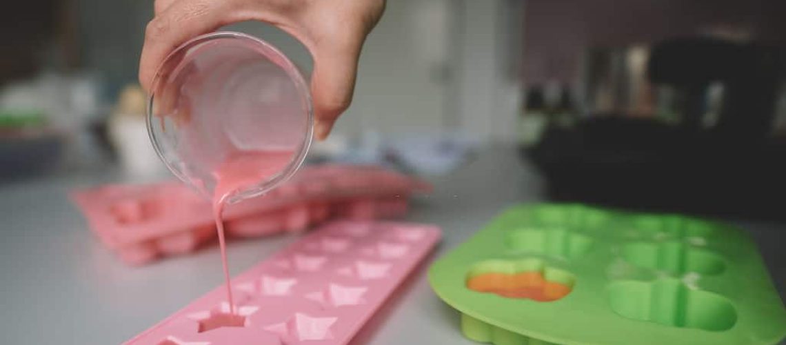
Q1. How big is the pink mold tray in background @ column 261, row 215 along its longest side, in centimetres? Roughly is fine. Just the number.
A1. 23

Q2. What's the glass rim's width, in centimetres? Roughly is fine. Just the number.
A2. 8

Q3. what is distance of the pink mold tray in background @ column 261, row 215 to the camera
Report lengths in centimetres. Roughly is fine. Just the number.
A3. 46

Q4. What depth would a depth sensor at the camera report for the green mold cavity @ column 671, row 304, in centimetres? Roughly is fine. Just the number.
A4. 34

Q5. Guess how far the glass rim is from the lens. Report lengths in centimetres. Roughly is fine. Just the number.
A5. 31

